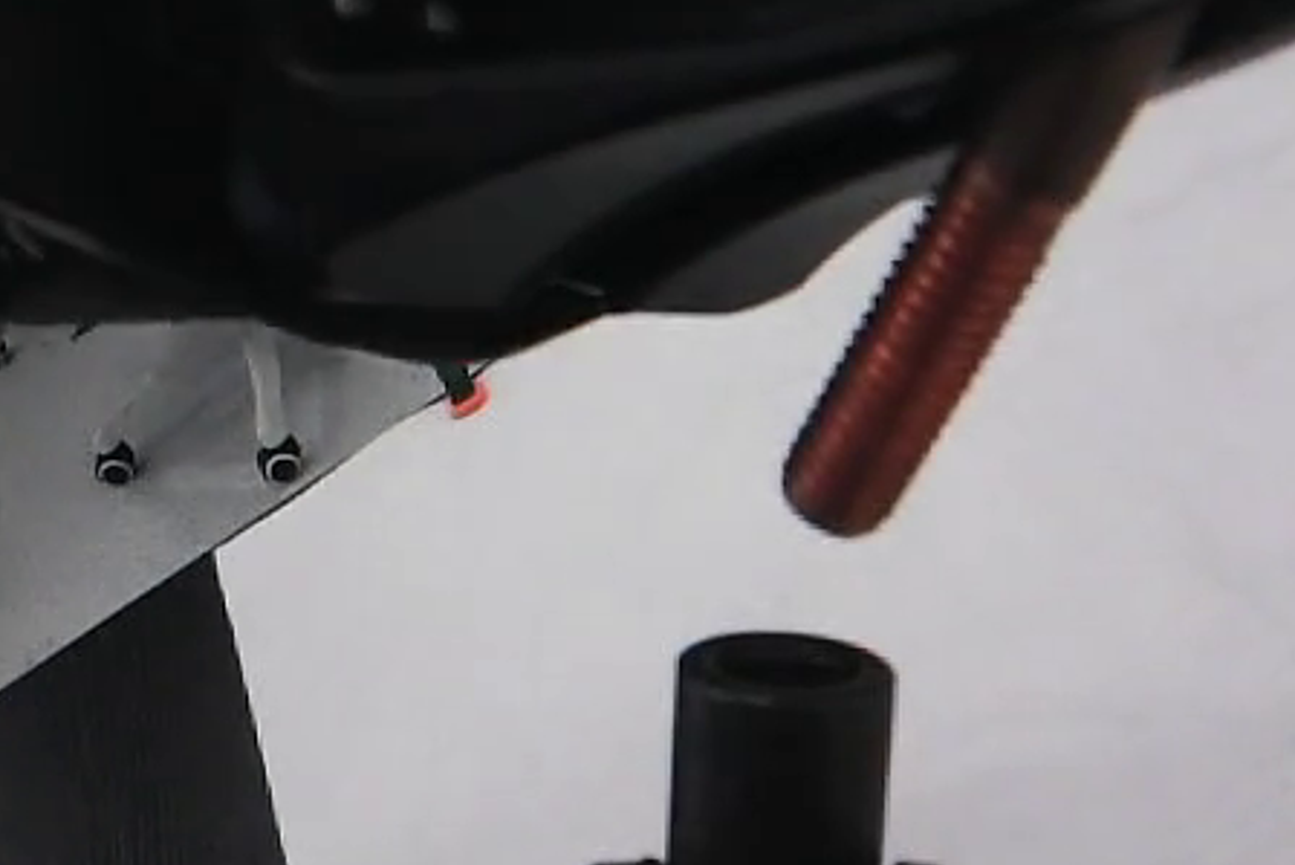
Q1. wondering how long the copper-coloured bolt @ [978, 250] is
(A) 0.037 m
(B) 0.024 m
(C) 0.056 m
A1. A

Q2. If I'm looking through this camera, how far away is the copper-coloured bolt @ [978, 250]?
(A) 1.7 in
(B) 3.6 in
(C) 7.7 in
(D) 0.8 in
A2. B

